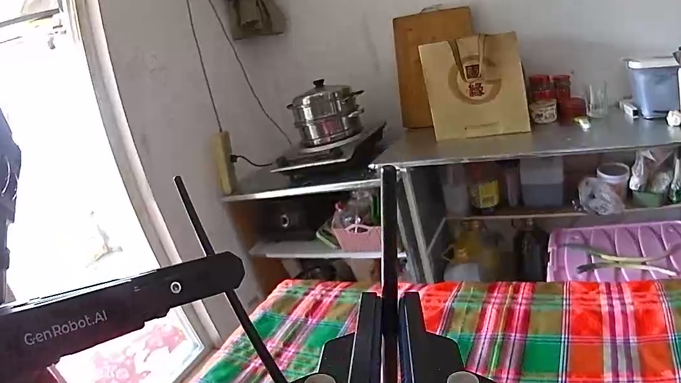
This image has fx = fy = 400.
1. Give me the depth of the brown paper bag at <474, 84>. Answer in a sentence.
The brown paper bag at <474, 84> has a depth from the camera of 116.2 centimetres.
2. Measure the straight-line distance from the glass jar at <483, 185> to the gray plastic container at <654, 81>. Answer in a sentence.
The actual distance between the glass jar at <483, 185> and the gray plastic container at <654, 81> is close to 71.9 centimetres.
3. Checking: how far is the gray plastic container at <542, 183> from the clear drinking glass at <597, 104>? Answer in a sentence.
The clear drinking glass at <597, 104> lies at a distance from the gray plastic container at <542, 183> of about 35.0 centimetres.
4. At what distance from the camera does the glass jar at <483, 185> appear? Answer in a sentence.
From the look of it, the glass jar at <483, 185> is 141.9 centimetres from the camera.
